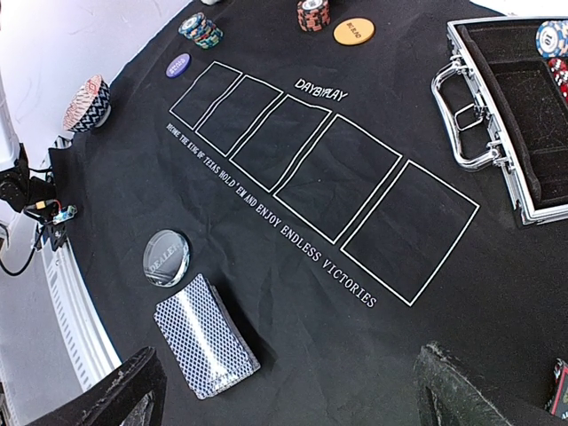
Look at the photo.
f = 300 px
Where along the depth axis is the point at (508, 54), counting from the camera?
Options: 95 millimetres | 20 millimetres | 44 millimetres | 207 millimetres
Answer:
207 millimetres
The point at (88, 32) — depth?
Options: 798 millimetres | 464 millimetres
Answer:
464 millimetres
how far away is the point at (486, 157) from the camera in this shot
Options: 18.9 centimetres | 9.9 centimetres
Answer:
18.9 centimetres
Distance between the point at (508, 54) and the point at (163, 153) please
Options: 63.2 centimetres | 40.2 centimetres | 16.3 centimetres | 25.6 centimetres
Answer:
40.2 centimetres
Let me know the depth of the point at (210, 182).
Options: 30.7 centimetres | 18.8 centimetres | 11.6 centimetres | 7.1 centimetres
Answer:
30.7 centimetres
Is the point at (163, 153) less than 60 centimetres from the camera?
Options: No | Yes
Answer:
Yes
